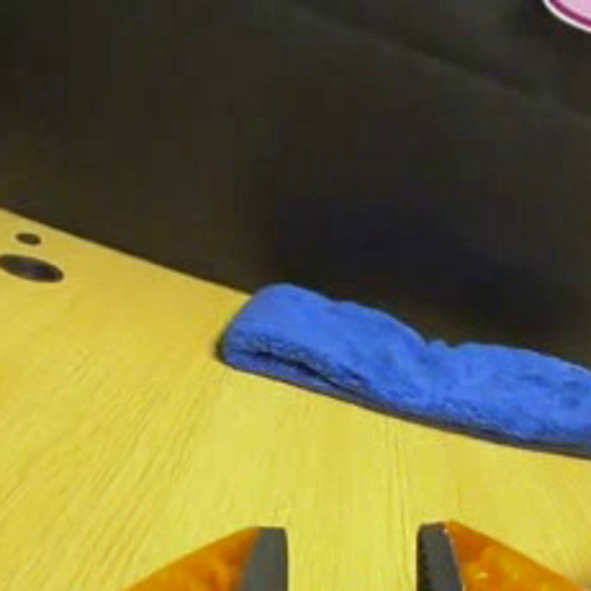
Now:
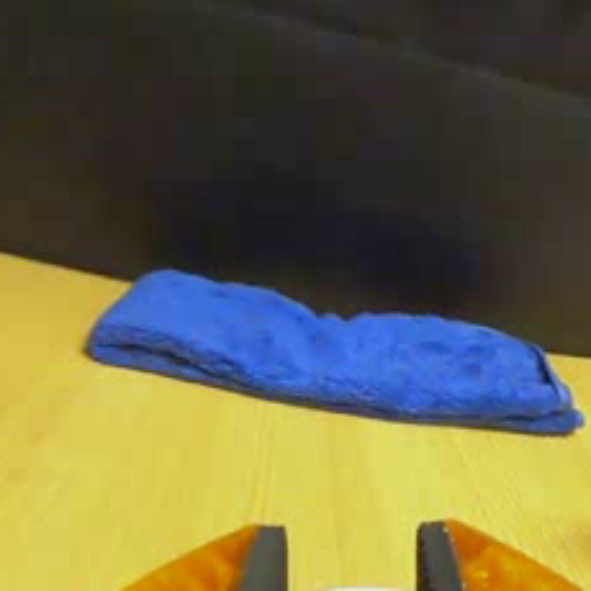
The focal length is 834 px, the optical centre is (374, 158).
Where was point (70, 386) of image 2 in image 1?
[206, 388]
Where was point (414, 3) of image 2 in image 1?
[556, 57]
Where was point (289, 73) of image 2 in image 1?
[431, 111]
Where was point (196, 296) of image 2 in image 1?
[316, 312]
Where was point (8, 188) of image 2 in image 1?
[140, 191]
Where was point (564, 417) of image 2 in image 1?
out of view
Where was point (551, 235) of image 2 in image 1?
out of view
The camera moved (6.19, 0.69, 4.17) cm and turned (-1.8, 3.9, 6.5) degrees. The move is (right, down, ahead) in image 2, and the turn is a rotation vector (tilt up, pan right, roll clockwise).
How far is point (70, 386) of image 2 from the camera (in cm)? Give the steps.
Match in image 1: (206, 388)
Lens distortion: too large to triangulate
Estimated depth ≈ 46.9 cm
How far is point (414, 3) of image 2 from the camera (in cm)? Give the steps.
Match in image 1: (556, 57)
Lens distortion: too large to triangulate
Estimated depth ≈ 65.3 cm
